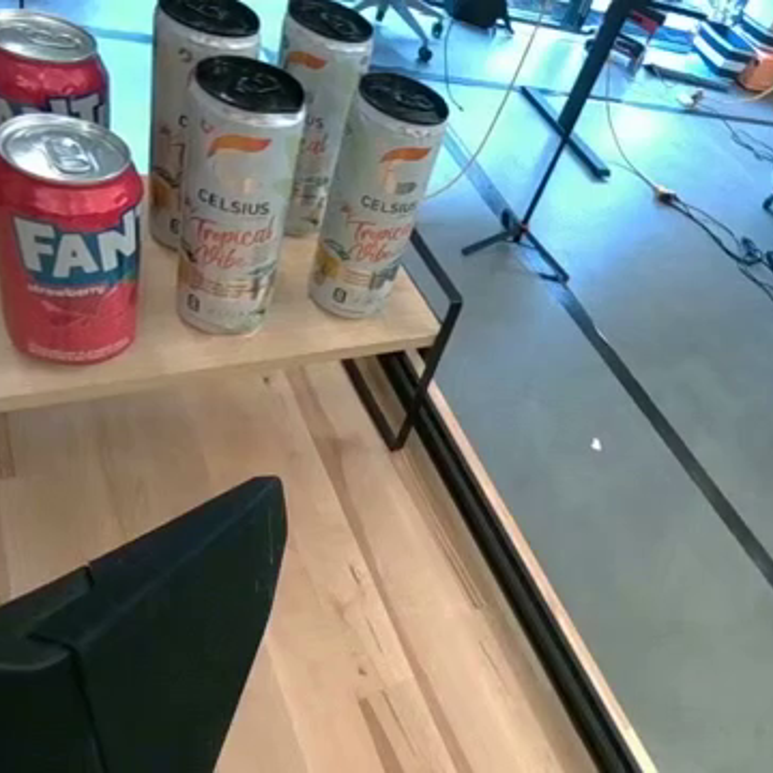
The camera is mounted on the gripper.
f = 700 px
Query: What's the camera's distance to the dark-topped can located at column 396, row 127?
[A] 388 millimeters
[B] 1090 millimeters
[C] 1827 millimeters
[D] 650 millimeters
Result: A
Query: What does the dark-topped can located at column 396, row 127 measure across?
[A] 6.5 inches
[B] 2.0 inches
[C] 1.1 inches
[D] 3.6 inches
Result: B
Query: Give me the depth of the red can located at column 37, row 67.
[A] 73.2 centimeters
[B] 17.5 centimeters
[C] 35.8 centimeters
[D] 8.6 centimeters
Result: C
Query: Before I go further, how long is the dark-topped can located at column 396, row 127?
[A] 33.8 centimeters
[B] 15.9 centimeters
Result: B
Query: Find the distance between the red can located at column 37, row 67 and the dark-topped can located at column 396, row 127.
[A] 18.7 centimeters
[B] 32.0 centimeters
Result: A
